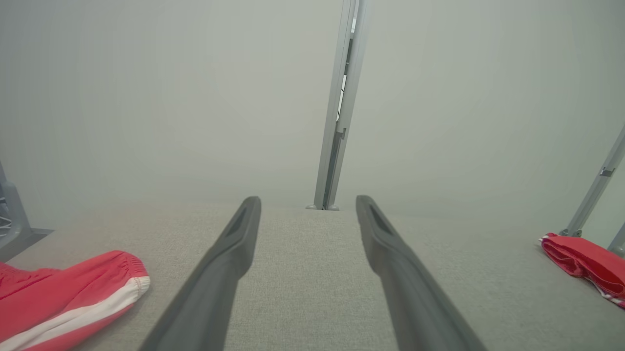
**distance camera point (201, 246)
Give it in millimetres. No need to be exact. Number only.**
325

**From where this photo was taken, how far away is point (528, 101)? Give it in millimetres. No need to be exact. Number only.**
692

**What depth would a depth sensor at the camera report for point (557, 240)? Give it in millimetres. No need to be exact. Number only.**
420

